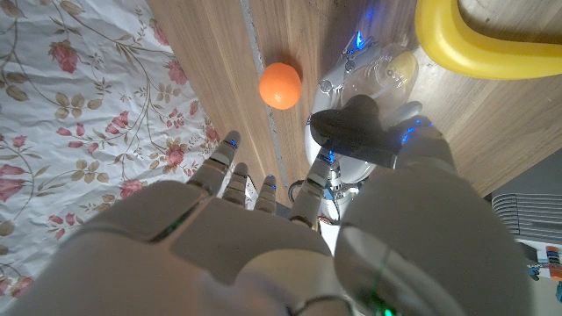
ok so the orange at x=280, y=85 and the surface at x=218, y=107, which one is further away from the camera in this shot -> surface at x=218, y=107
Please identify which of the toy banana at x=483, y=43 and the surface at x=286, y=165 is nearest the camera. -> toy banana at x=483, y=43
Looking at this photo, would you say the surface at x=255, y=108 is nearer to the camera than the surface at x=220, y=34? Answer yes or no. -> no
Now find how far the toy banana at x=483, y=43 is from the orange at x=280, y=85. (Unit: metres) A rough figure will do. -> 0.25
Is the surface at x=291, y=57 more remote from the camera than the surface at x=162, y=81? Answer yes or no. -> no
